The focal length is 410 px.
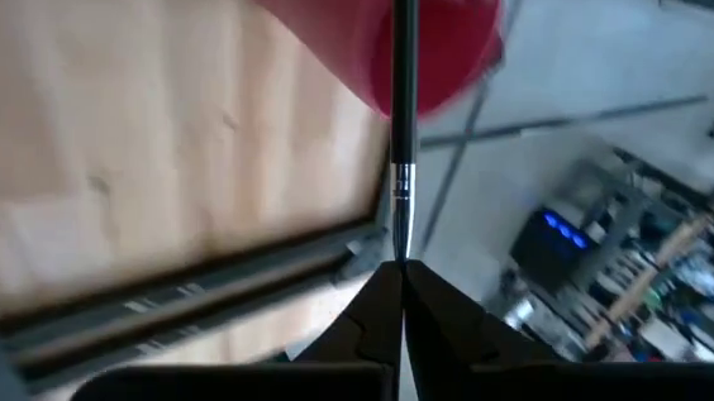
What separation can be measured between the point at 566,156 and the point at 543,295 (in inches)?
44.29

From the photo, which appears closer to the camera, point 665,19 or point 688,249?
point 665,19

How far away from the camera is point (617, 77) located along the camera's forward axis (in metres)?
2.59

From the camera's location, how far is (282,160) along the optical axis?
0.33 meters

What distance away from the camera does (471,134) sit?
6.676ft

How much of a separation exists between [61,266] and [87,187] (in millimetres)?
64

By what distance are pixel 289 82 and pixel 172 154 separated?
0.09 m

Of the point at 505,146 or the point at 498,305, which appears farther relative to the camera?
the point at 498,305

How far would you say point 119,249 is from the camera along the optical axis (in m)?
0.30

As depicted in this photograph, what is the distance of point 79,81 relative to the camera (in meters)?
0.22

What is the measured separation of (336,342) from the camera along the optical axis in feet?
0.21

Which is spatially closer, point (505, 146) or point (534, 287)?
point (505, 146)

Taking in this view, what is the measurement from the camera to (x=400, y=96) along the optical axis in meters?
0.10

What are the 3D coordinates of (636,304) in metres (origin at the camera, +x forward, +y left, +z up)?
(2.934, -2.062, -0.767)

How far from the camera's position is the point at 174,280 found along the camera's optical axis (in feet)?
1.10

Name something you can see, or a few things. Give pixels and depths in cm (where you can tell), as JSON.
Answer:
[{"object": "red cup", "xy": [385, 34]}, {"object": "paintbrush", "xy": [401, 117], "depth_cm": 10.3}]

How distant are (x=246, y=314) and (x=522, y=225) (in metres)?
3.17

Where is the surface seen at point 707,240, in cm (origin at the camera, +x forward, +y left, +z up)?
(289.5, -256.5, -29.7)
